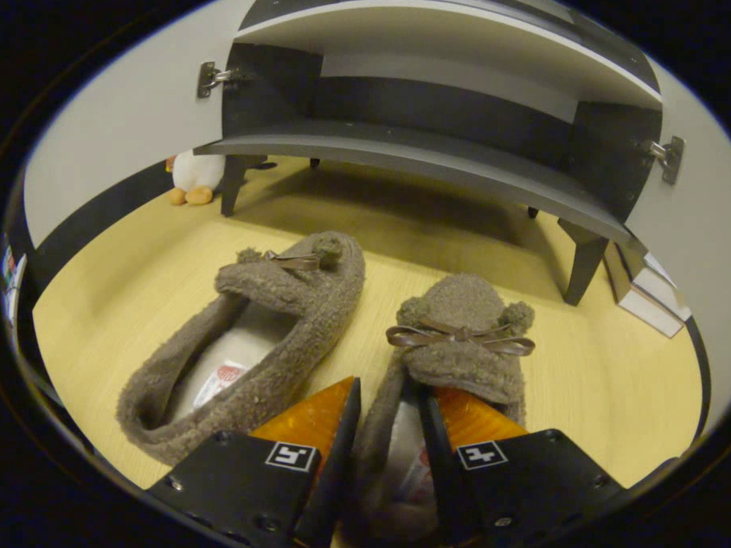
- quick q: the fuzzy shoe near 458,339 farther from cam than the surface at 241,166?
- no
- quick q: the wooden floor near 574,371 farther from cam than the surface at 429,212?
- no
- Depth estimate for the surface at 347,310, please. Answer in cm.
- 17 centimeters from the camera.
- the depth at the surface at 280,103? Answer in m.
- 0.30 meters, roughly.
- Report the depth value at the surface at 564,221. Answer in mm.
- Somewhere near 207 millimeters.
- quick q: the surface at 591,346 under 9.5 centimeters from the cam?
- no
